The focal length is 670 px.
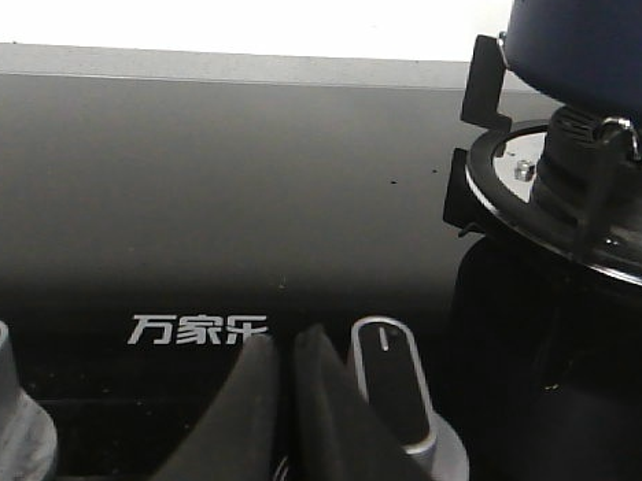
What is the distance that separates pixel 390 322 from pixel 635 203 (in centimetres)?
16.3

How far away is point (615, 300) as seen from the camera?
27.4 cm

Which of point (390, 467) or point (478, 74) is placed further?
point (478, 74)

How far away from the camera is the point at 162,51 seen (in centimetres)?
53.3

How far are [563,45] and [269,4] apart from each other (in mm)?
315

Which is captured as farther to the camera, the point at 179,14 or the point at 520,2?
the point at 179,14

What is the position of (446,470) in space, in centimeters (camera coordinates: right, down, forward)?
(2.8, 5.1, 15.9)

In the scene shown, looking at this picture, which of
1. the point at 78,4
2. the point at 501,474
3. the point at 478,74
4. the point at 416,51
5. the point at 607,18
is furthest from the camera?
the point at 416,51

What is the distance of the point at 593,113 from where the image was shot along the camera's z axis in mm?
269

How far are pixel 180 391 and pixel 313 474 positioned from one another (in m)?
0.14

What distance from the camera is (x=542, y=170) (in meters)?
0.34

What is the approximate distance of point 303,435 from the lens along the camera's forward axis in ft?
0.31

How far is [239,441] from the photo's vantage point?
8.1 centimetres

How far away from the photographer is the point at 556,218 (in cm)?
31.0

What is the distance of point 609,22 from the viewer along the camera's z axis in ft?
0.82

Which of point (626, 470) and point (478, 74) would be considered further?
point (478, 74)

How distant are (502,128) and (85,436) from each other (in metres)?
0.29

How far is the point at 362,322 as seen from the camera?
0.18 metres

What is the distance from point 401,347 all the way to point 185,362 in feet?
0.28

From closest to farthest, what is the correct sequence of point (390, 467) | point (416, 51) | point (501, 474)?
point (390, 467) < point (501, 474) < point (416, 51)

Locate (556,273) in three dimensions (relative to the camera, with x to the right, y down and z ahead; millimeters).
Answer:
(97, 13, 287)

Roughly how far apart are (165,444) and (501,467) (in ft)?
0.31

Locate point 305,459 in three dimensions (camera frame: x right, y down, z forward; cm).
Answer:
(-0.2, 2.9, 9.3)
